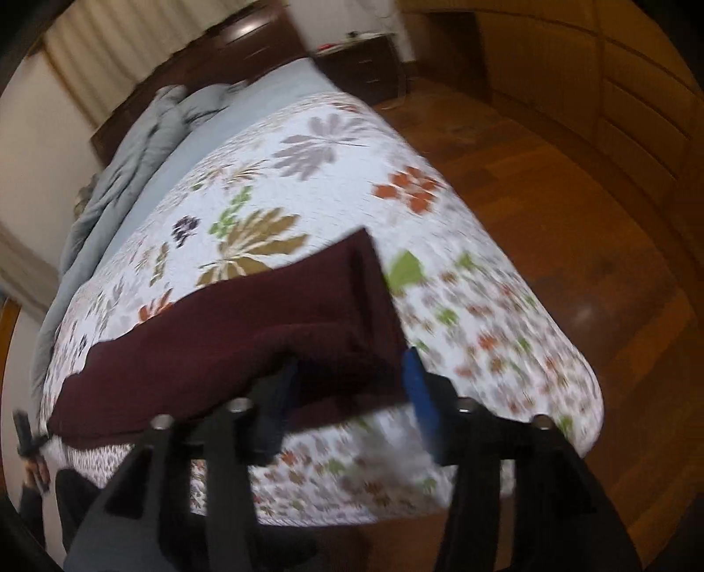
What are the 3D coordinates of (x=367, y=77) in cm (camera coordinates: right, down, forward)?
(9.2, -138.2, 135.3)

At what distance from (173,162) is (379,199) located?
120.3 centimetres

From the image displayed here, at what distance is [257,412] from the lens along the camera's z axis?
0.077 metres

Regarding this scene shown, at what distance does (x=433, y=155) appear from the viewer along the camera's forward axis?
3.397 ft

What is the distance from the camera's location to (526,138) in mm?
926

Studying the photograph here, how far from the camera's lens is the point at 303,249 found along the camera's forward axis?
255mm

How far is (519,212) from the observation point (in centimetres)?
75.5

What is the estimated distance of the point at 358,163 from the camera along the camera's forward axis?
0.308m

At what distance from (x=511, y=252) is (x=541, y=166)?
0.508 metres

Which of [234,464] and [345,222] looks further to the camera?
[345,222]

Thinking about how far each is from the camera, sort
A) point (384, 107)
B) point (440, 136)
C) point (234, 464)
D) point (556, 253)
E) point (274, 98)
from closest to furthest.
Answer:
point (234, 464) → point (556, 253) → point (274, 98) → point (440, 136) → point (384, 107)

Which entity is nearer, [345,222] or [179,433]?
[179,433]

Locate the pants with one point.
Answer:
[247, 334]

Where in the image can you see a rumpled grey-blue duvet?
(131,145)

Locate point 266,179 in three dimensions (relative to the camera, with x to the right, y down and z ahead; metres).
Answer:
(-0.133, -0.172, 0.377)

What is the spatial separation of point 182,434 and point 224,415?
1.6 centimetres

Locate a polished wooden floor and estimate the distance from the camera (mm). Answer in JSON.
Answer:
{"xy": [572, 219], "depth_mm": 670}

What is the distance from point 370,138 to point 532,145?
105.6 centimetres

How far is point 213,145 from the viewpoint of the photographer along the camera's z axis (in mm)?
778

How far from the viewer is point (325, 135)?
14.98 inches

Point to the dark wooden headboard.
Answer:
(211, 57)
